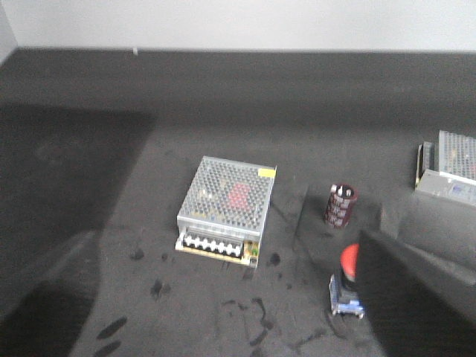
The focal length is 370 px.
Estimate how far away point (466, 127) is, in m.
0.610
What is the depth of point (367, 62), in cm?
77.2
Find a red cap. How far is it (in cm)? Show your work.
Location: (349, 254)
Opposite edges: (346, 276), (350, 245)
Size in the image = sqrt((350 - 346)^2 + (276 - 245)^2) = 31 px
Physical size ≈ 2.8 cm
Distance = focal length * physical size / size in the image = 370 * 2.8 / 31 = 33.4 cm
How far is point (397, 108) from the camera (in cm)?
64.8
